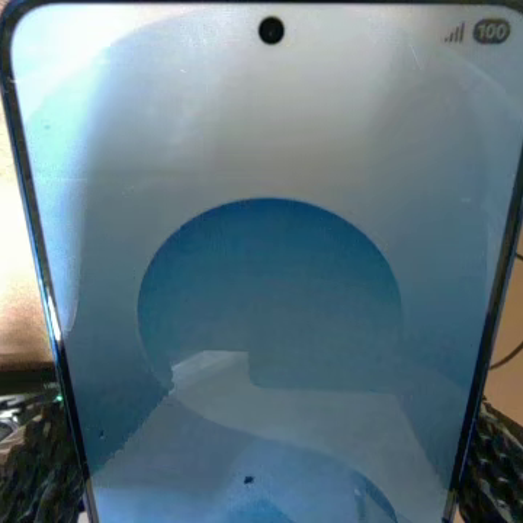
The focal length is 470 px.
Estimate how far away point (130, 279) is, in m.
0.076
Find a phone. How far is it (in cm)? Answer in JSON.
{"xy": [278, 150], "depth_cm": 6.7}
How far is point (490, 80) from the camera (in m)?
0.063
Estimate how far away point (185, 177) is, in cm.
6.9
